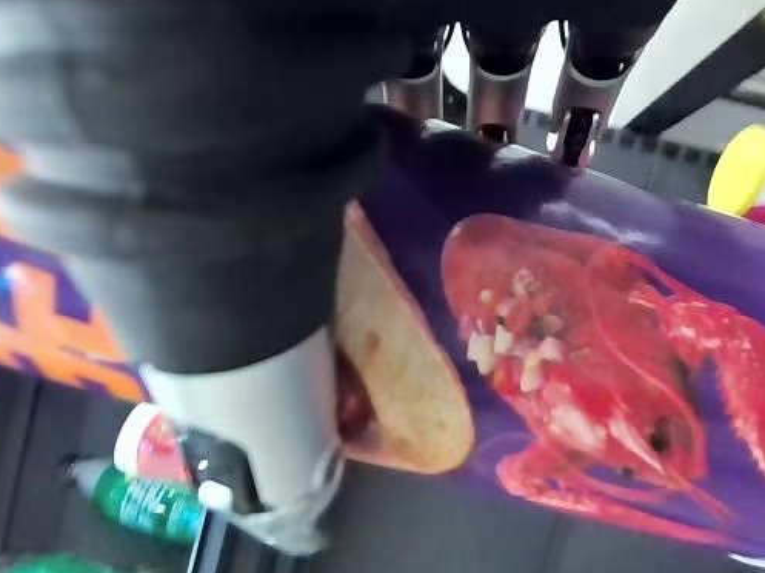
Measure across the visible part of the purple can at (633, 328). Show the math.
Real size ≈ 6.9 cm
Edges: (581, 514), (670, 201)
Apparent size = sqrt((670 - 581)^2 + (514 - 201)^2) = 325 px
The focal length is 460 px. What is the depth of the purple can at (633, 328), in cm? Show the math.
Depth = focal length * real size / apparent size = 460 * 6.9 / 325 = 9.8 cm
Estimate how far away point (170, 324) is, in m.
0.059
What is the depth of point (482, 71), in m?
0.116
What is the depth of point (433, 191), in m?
0.093
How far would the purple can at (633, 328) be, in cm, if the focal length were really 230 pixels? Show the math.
Depth = focal length * real size / apparent size = 230 * 6.9 / 325 = 4.9 cm
